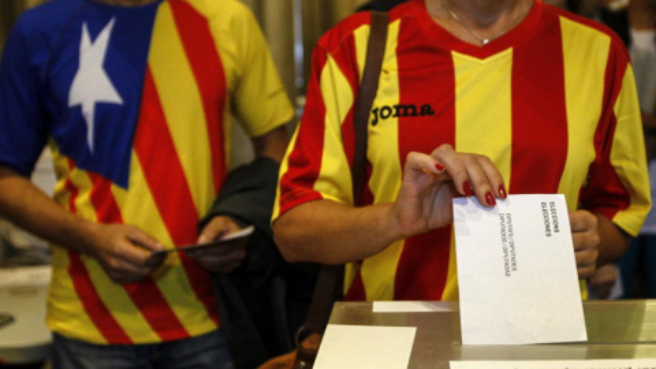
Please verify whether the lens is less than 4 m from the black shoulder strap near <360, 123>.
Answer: Yes.
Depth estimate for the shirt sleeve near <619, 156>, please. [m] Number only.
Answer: 1.55
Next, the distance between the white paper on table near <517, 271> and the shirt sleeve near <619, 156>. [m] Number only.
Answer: 0.36
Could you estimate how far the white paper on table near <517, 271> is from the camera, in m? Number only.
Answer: 1.25
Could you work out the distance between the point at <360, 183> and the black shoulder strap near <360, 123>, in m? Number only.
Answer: 0.08
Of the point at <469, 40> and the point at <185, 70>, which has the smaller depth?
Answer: point at <469, 40>
